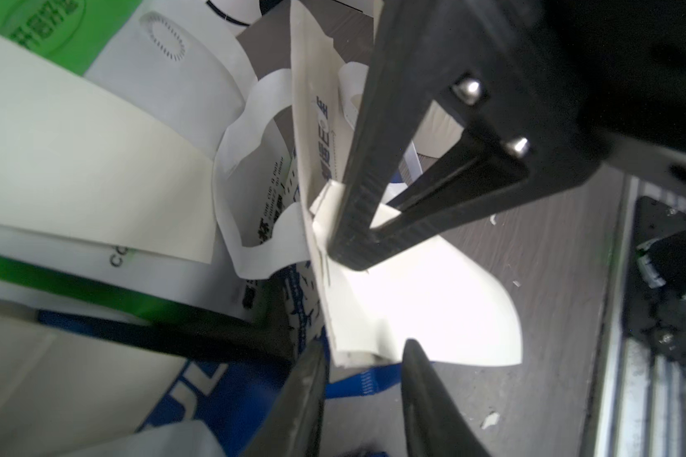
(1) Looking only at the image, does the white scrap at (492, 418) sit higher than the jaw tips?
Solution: no
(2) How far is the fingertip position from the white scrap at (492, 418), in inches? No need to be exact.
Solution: roughly 11 inches
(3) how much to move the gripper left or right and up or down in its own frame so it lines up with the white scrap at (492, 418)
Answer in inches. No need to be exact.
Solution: right 5 inches, down 9 inches
